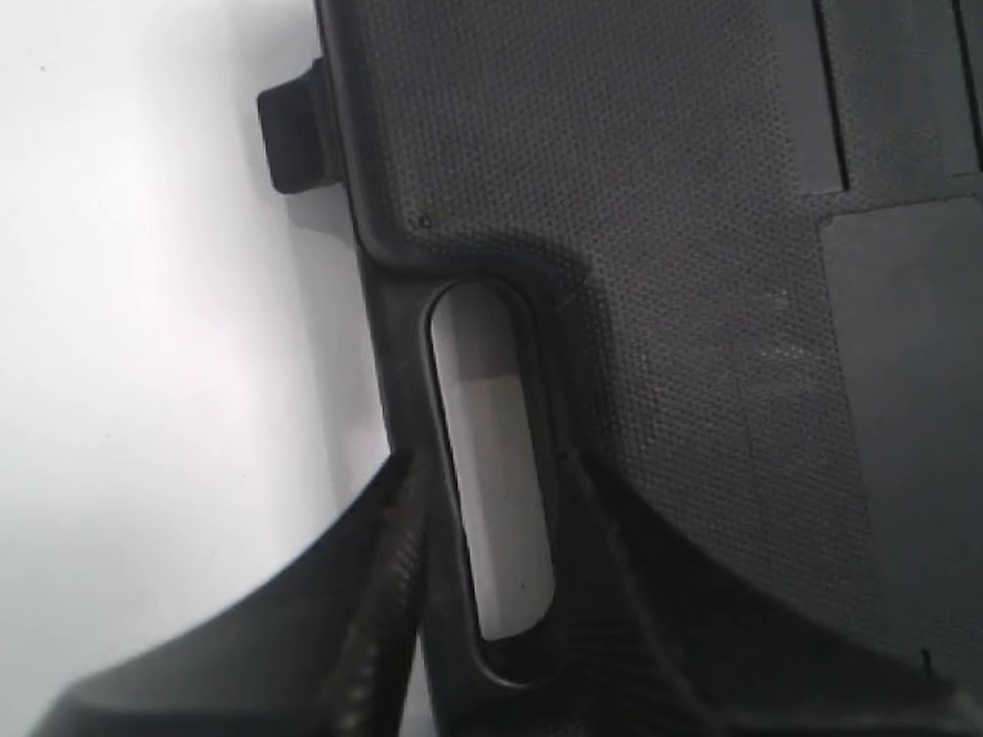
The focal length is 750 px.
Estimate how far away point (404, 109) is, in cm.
17.3
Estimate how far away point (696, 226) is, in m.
0.180
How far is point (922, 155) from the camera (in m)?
0.198
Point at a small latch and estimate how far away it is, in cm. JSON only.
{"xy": [294, 138], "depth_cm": 19.7}
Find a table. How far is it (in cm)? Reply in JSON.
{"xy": [139, 384], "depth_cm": 21.7}
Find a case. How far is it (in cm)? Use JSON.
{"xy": [661, 231], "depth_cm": 17.8}
